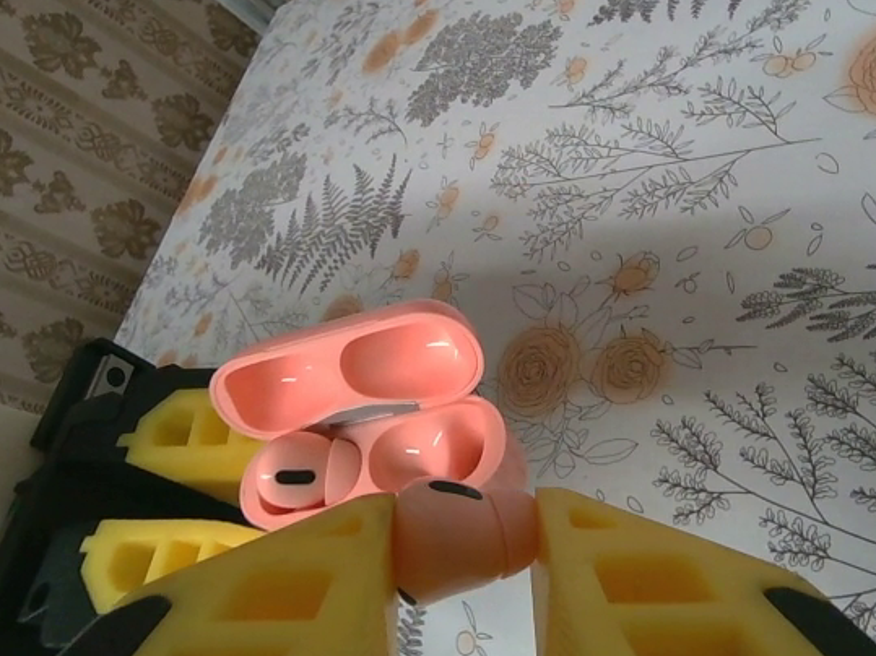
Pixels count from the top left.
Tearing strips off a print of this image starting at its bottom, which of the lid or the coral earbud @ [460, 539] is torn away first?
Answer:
The coral earbud.
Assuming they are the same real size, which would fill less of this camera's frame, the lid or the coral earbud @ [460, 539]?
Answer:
The lid.
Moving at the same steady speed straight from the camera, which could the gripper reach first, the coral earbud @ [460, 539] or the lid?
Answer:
The coral earbud.
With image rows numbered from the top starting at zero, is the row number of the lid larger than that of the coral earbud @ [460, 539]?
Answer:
No.
